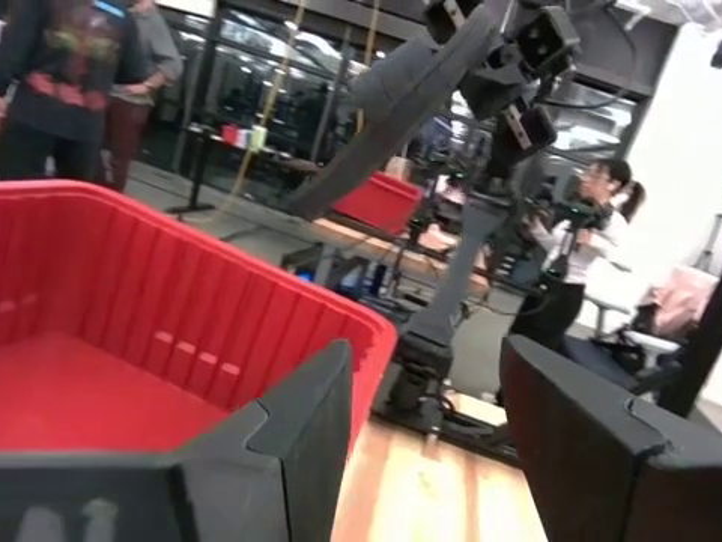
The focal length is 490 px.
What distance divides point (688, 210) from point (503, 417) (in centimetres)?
418.4

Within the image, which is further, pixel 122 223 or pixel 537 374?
pixel 122 223

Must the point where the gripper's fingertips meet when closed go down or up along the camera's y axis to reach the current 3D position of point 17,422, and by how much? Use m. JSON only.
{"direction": "down", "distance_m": 0.132}

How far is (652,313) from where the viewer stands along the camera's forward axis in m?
2.47

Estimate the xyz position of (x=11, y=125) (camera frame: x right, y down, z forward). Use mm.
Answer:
(-1642, -683, 2364)

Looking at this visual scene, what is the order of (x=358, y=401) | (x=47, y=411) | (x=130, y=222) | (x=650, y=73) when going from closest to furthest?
(x=358, y=401)
(x=47, y=411)
(x=130, y=222)
(x=650, y=73)

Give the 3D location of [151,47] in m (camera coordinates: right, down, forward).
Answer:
(-1.500, -1.602, 3.565)

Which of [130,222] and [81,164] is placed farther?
[81,164]

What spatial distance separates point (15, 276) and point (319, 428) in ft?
2.04

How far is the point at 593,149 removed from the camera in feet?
14.96

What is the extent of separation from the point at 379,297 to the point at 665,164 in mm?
3019

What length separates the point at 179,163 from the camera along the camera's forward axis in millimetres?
5301

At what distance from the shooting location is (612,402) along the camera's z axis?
7.0 centimetres

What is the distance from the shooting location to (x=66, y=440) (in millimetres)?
505

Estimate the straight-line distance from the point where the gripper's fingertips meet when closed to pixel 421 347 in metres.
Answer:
0.65

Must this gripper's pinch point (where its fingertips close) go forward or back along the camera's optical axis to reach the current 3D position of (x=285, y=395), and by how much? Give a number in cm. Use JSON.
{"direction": "back", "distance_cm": 3.2}

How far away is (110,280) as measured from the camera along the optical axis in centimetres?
63.2

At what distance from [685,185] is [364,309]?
14.858 feet

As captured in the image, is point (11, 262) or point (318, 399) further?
point (11, 262)

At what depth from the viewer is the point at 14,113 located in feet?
7.71

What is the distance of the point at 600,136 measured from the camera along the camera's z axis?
4524 millimetres

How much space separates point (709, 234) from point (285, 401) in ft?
16.28

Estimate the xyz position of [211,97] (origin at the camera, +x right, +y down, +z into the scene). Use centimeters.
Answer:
(-152.3, -177.6, 506.6)

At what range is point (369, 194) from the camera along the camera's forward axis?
230.3 centimetres

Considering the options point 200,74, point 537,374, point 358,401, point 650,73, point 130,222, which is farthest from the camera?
point 200,74

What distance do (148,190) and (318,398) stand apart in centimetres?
526.8

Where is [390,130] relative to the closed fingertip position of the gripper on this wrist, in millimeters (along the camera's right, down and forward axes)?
(8, -134, 287)
